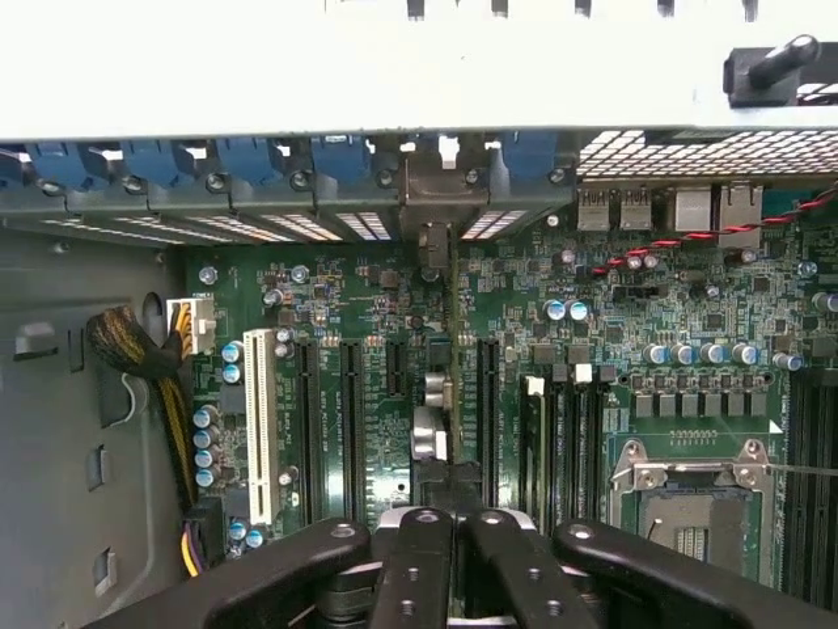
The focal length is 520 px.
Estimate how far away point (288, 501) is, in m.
0.239
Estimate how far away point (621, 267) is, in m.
0.231
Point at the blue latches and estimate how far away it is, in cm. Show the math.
Pixel: (249, 164)
Endpoints: (220, 161), (271, 161)
Size in the image = 271 − 220 = 51 px
Real size ≈ 1.1 cm
Depth = focal length × real size / size in the image = 520 × 1.1 / 51 = 11.2 cm
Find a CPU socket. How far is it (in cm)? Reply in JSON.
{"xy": [688, 505], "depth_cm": 23.7}
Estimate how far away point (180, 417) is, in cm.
22.6
